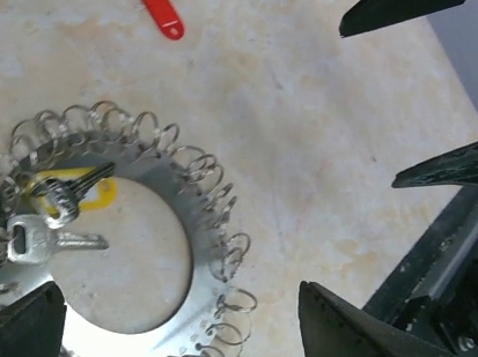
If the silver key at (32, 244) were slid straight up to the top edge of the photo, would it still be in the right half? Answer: No.
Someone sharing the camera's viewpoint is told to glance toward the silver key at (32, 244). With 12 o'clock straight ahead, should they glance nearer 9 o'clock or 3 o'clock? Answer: 9 o'clock.
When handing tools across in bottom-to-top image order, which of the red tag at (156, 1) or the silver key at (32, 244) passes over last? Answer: The red tag.
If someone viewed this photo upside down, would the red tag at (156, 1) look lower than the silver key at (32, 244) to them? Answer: Yes.
